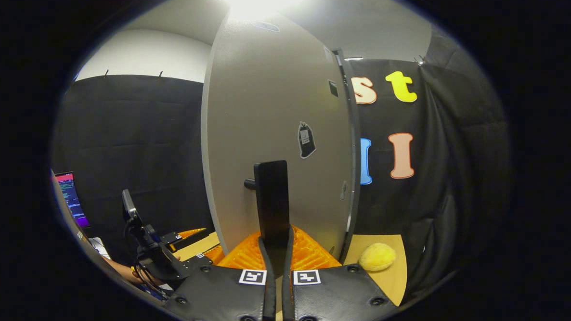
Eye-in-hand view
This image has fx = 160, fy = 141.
From the camera's point of view, how much farther is the yellow plush ball seen at (377, 256) than the black vertical door handle seen at (271, 192)? Round it. Write numbers in words.
Thirty-two centimetres
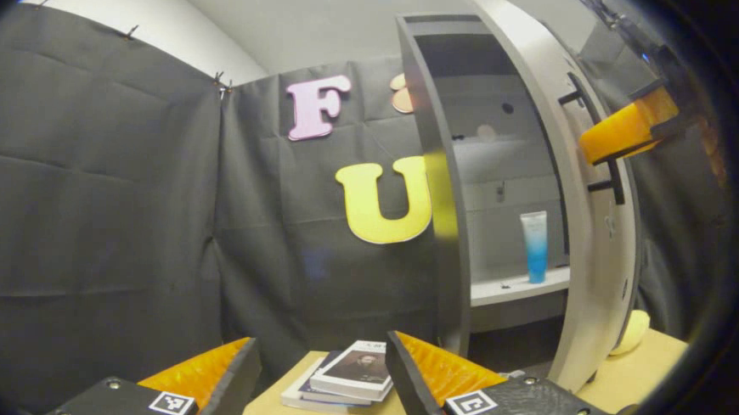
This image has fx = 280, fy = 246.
From the camera's point of view, how much farther is the spot at pixel (183, 157) than the spot at pixel (499, 171)? Round it. Write numbers in words.
Twenty-two centimetres
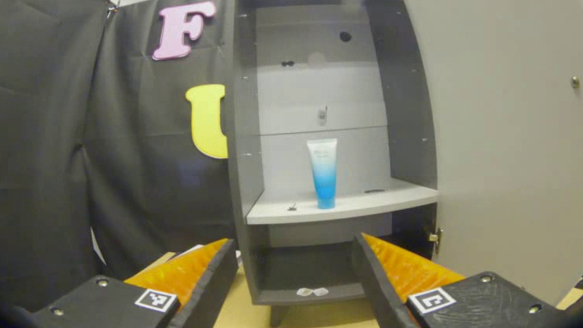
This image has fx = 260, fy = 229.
From the camera's point of view, how much farther is the spot at pixel (185, 182) than the spot at pixel (361, 37)? Round it. Write numbers in words.
Twenty-six centimetres
